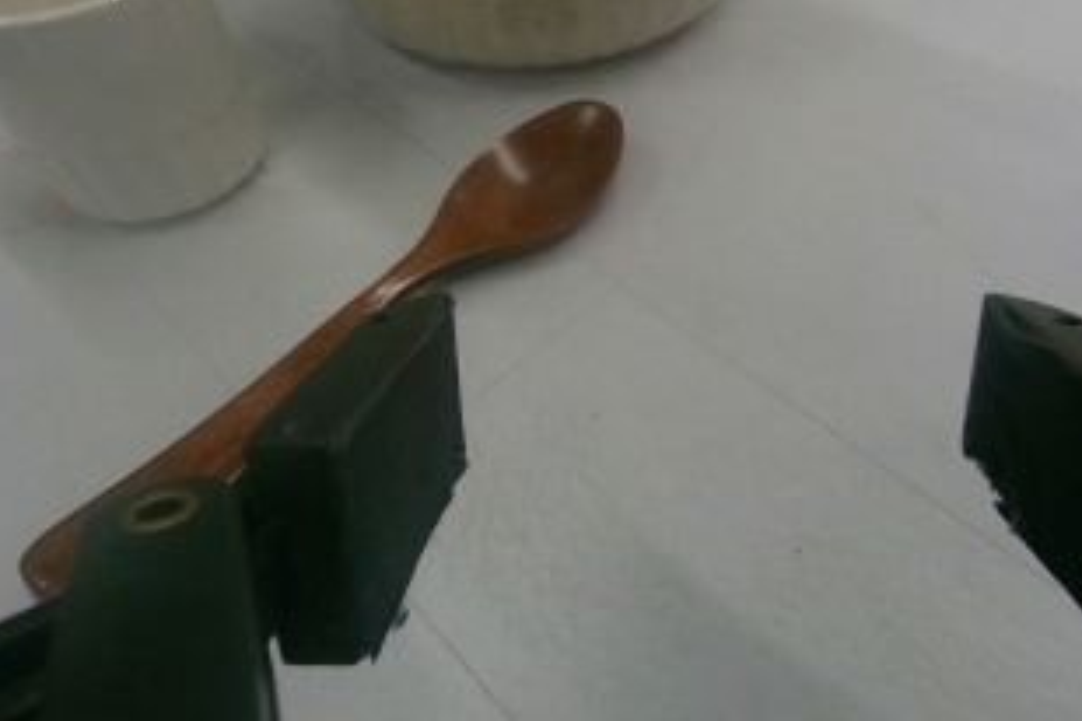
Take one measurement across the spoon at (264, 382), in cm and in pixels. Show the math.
Actual span ≈ 18.1 cm
Opposite edges: (23, 559), (622, 122)
Span in pixels = sqrt((622 - 23)^2 + (559 - 122)^2) = 741 px
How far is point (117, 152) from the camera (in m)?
0.20
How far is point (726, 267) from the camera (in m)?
0.22
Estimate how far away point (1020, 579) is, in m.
0.16
